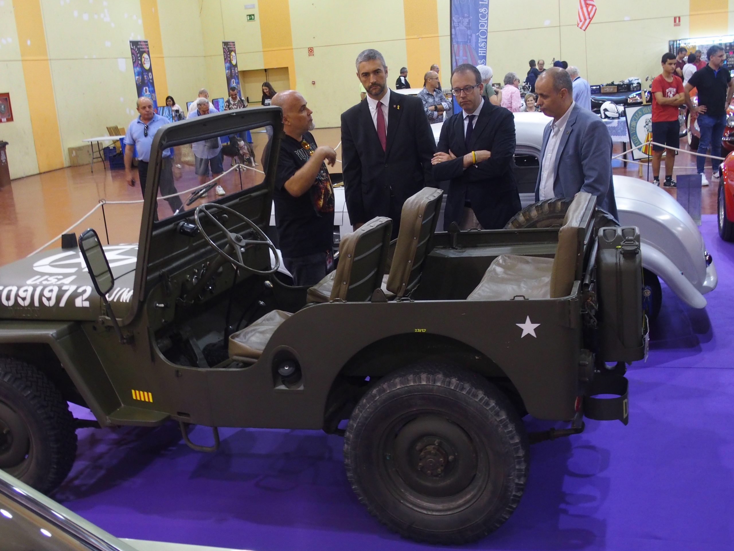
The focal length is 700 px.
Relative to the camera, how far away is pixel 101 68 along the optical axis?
20234mm

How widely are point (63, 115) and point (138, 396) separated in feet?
58.9

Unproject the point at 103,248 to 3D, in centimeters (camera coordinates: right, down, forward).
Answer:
(-161, -17, 426)

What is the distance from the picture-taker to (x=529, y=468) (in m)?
2.87

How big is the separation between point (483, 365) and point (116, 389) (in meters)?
1.71

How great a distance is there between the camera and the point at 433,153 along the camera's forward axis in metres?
4.84

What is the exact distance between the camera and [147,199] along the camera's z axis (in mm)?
2855

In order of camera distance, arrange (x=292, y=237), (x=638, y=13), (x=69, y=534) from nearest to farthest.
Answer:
1. (x=69, y=534)
2. (x=292, y=237)
3. (x=638, y=13)

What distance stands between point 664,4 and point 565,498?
2360 cm

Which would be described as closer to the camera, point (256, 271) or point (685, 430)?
point (256, 271)

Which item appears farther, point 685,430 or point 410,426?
point 685,430

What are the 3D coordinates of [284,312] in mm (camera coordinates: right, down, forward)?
(-424, 193, 3596)

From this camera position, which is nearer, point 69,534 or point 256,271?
point 69,534

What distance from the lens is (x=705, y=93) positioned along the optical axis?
10.2 meters

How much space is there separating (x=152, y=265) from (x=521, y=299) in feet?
5.17

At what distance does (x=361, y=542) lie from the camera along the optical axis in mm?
2928

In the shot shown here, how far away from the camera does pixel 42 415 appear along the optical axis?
3.19 metres

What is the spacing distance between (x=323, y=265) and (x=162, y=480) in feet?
5.21

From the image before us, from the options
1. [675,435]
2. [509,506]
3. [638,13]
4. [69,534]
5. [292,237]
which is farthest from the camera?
[638,13]

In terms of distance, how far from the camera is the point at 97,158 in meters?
20.1

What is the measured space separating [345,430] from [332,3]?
82.3ft

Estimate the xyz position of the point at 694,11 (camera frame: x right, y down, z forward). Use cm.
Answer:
(1061, -854, 2258)

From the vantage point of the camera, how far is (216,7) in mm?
26750
